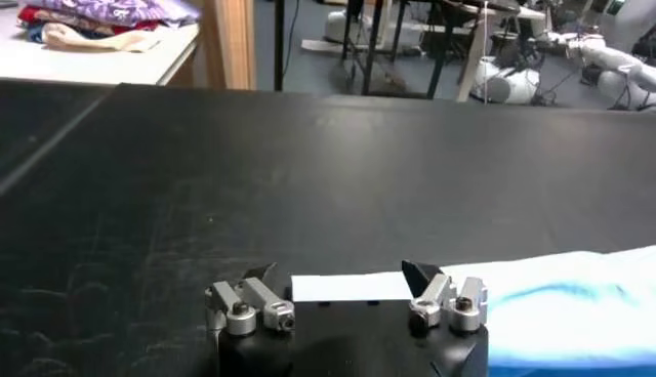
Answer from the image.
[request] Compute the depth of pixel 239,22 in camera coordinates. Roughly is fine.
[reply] Approximately 1626 mm.
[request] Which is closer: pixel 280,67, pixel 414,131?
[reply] Pixel 414,131.
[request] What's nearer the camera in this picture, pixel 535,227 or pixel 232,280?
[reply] Pixel 232,280.
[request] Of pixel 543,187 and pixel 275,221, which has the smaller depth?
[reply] Pixel 275,221.
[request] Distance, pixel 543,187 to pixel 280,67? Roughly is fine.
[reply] Approximately 1169 mm.
